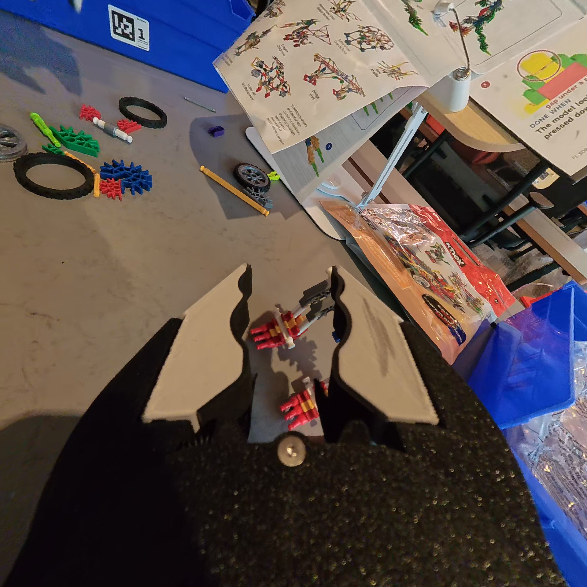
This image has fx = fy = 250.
Distance, point column 579, row 216 to point column 296, row 234?
Options: 172.7 centimetres | 385.9 centimetres | 576.7 centimetres | 258.2 centimetres
385.9 centimetres
Estimate how far from the lens point column 296, row 234 is.
Options: 28.7 centimetres | 46.4 centimetres | 17.8 centimetres | 11.0 centimetres
28.7 centimetres
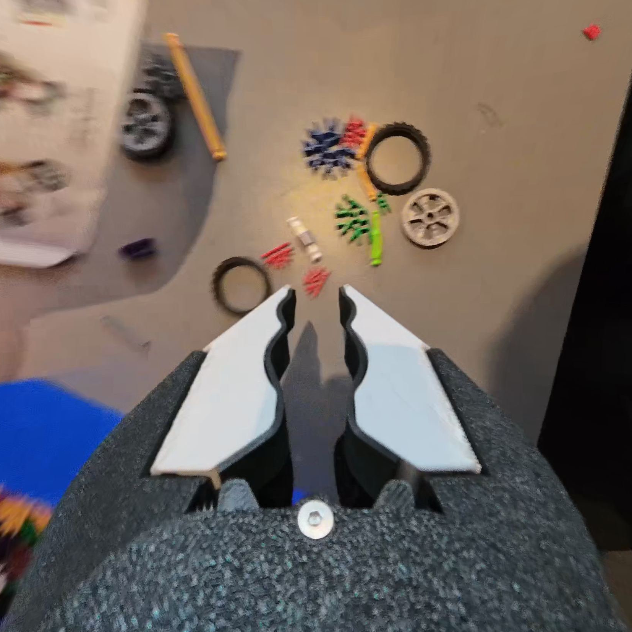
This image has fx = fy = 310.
Distance, point column 467, row 122 to point column 382, row 39?
Options: 4.7 centimetres | 8.0 centimetres | 2.7 centimetres
8.0 centimetres
Estimate how far from the lens point column 78, row 228 is.
Options: 11.0 centimetres | 22.4 centimetres | 15.7 centimetres
15.7 centimetres
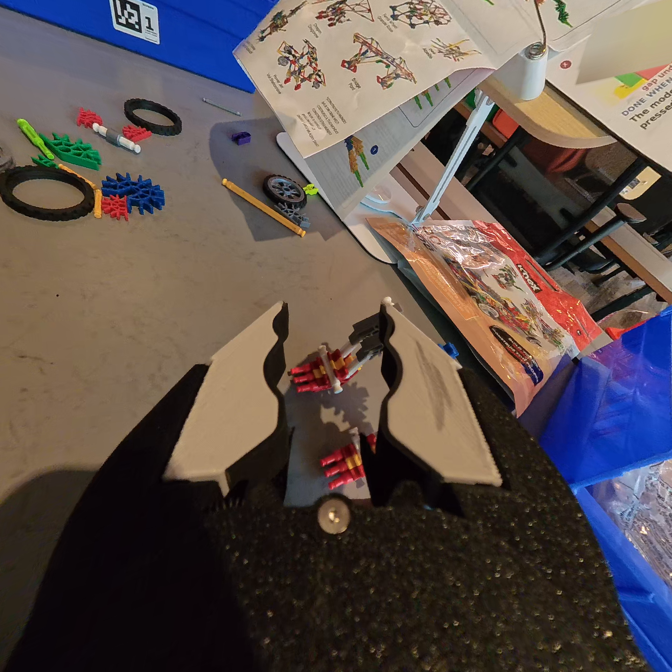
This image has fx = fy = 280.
Distance, point column 671, row 223 to point column 4, row 140?
Options: 730.0 centimetres | 1320.6 centimetres | 403.6 centimetres | 2389.0 centimetres
403.6 centimetres
Estimate how far from the lens point column 417, row 331 is.
Options: 11.1 centimetres | 21.4 centimetres
11.1 centimetres
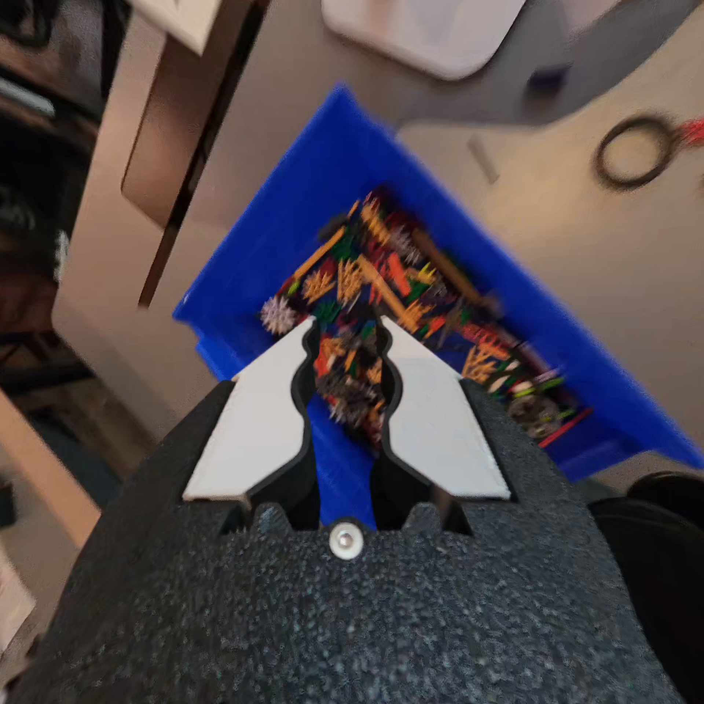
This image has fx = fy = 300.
Distance, point column 95, row 211 to point column 645, row 325?
Options: 97.8 centimetres | 40.7 centimetres | 63.1 centimetres
63.1 centimetres
Estimate how far from the lens point column 95, row 211 is.
Options: 23.2 centimetres | 41.0 centimetres | 13.1 centimetres | 72.5 centimetres
41.0 centimetres
